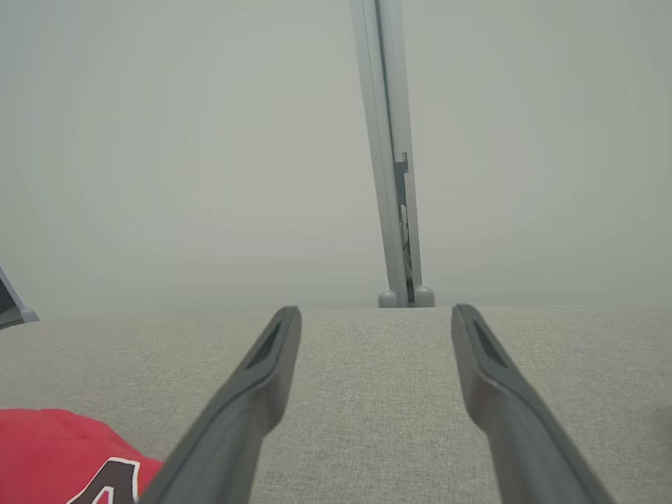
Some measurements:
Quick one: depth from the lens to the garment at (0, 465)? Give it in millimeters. 246
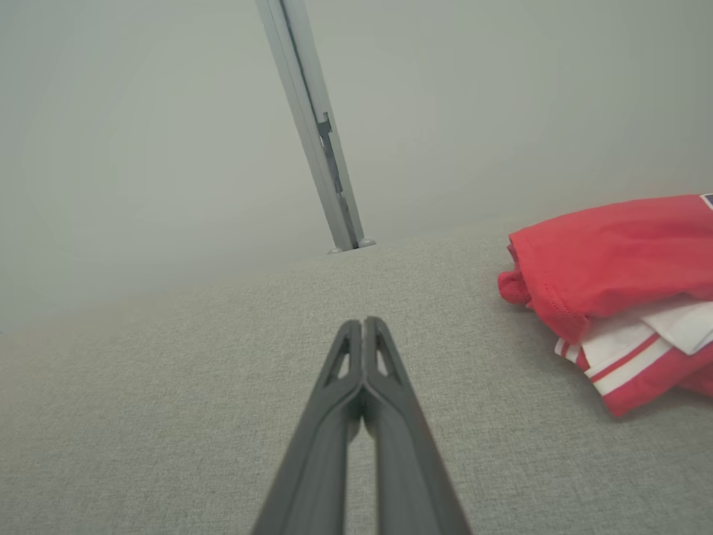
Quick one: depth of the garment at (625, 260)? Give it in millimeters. 239
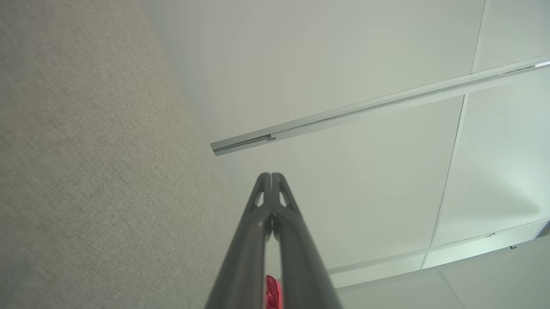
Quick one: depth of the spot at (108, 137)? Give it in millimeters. 189
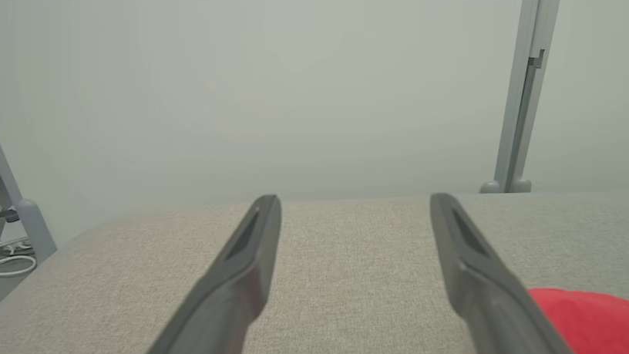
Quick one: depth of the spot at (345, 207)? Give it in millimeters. 451
